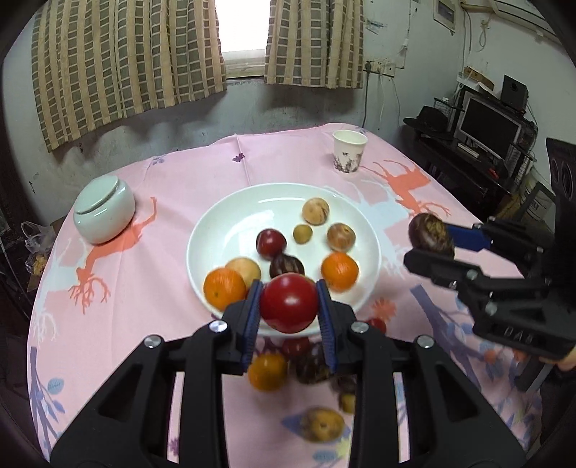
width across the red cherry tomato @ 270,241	3.8 cm
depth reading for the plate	32.3 cm
